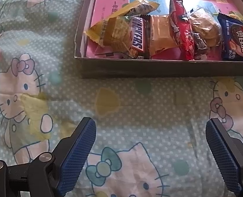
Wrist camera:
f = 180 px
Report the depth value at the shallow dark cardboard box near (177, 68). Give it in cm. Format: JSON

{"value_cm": 19.8}

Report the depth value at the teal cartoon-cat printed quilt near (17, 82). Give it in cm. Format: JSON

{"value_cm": 19.5}

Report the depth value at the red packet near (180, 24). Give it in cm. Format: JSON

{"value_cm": 20.5}

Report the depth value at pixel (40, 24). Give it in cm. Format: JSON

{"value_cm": 25.9}

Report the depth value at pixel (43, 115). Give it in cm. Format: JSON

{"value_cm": 18.7}

